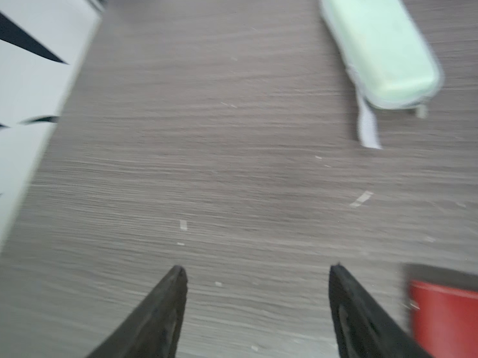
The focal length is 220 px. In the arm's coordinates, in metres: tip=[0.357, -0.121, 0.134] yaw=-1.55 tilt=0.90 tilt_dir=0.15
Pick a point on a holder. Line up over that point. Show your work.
Holder: pixel (473, 323)
Spot straight below the gripper: (271, 272)
Error right in the image: about 0.146 m
Error up in the image: about -0.031 m
Image right, in the arm's axes = (cos(yaw), sin(yaw)) = (cos(-1.55), sin(-1.55)) = (0.021, -1.000)
Image up, in the arm's axes = (-sin(yaw), cos(yaw)) = (1.000, 0.021)
Move = error right * image right + error up * image up = 0.146 * (0.021, -1.000) + (-0.031) * (1.000, 0.021) = (-0.028, -0.147) m
Target = tip + move = (0.357, -0.121) + (-0.028, -0.147) = (0.329, -0.268) m
Distance to move = sqrt((-0.028)^2 + (-0.147)^2) = 0.150 m
Lined up before moving (within 0.02 m)? 0.150 >= 0.02, so no
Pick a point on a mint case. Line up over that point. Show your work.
Mint case: pixel (380, 39)
Spot straight below the gripper: (271, 272)
Error right in the image: about 0.121 m
Error up in the image: about 0.197 m
Image right, in the arm's axes = (cos(yaw), sin(yaw)) = (cos(-1.55), sin(-1.55)) = (0.021, -1.000)
Image up, in the arm's axes = (-sin(yaw), cos(yaw)) = (1.000, 0.021)
Move = error right * image right + error up * image up = 0.121 * (0.021, -1.000) + 0.197 * (1.000, 0.021) = (0.200, -0.117) m
Target = tip + move = (0.357, -0.121) + (0.200, -0.117) = (0.557, -0.238) m
Distance to move = sqrt(0.200^2 + (-0.117)^2) = 0.232 m
Lined up before moving (within 0.02 m)? 0.232 >= 0.02, so no
